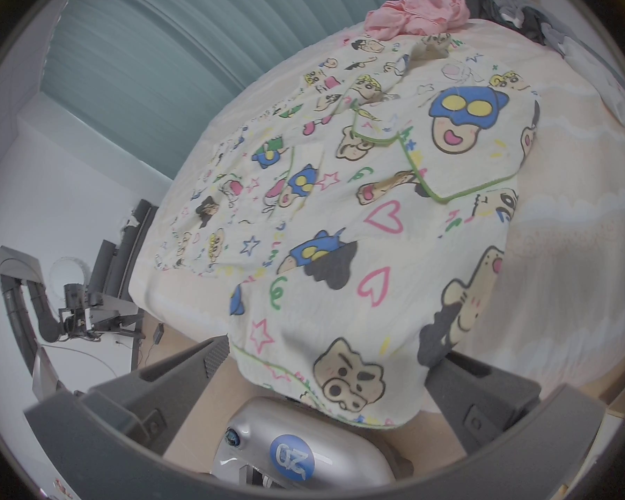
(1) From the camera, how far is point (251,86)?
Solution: Its depth is about 0.871 meters.
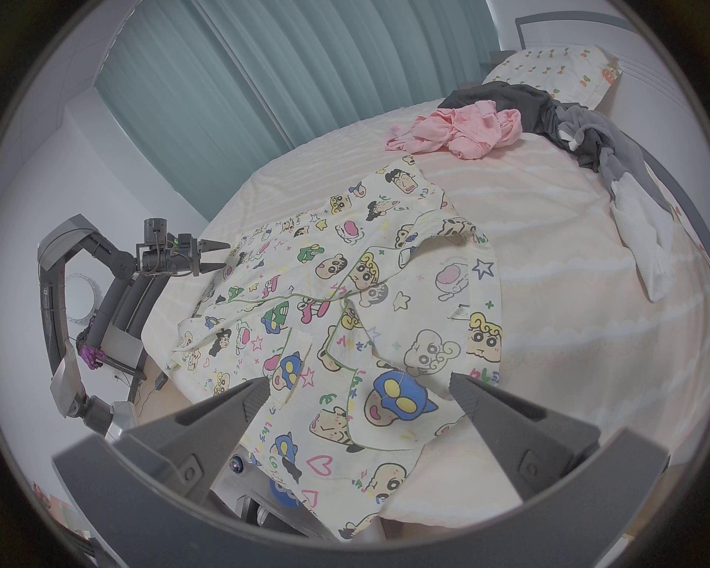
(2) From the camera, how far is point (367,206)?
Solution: Its depth is about 0.311 meters.
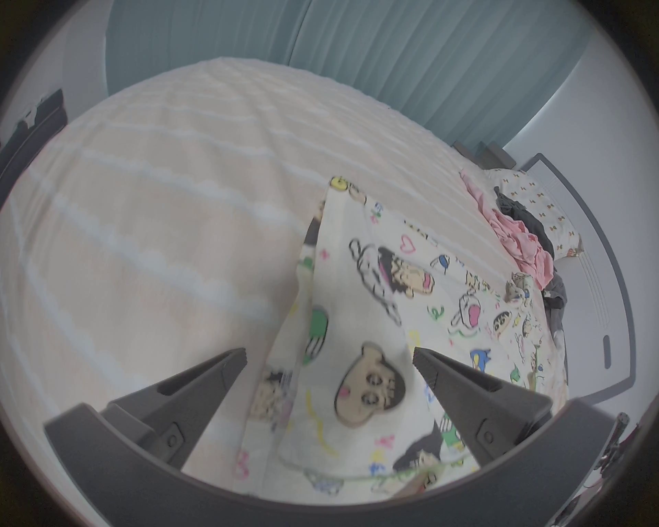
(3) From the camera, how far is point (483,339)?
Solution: Its depth is about 0.156 meters.
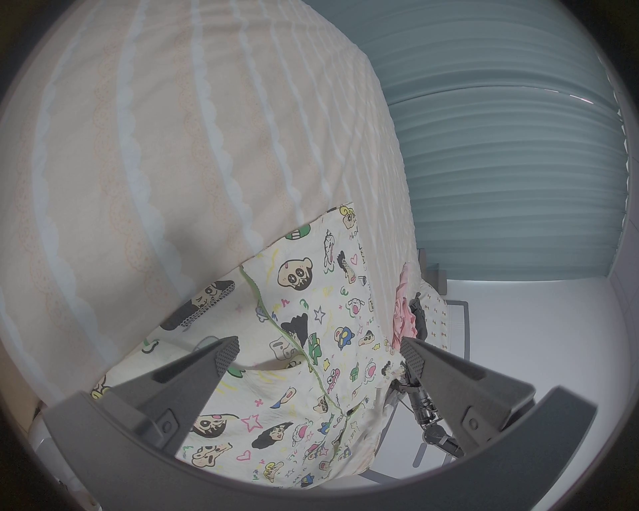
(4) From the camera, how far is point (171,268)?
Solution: Its depth is about 0.105 meters.
